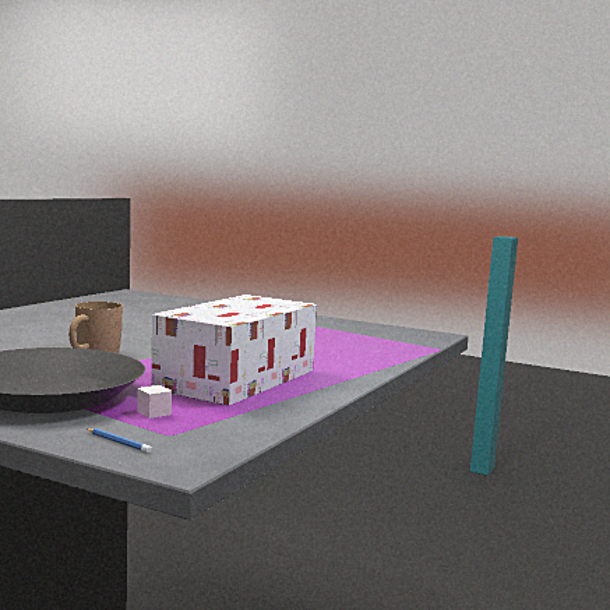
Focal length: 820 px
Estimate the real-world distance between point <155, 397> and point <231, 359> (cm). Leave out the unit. 11
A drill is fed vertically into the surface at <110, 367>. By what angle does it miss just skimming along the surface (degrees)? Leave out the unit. 50
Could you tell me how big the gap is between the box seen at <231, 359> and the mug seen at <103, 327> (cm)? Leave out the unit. 16
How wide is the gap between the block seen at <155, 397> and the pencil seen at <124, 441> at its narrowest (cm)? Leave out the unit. 8
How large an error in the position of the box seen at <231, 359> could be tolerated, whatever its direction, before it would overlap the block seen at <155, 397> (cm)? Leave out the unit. 6
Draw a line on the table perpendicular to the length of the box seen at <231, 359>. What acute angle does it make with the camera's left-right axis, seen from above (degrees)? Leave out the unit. 27
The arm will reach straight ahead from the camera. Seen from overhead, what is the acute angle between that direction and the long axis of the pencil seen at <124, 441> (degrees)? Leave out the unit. 56
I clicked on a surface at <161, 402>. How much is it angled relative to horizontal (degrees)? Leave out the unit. 90
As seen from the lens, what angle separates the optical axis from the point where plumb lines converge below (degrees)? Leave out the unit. 81
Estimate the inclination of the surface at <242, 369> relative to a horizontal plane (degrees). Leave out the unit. 90
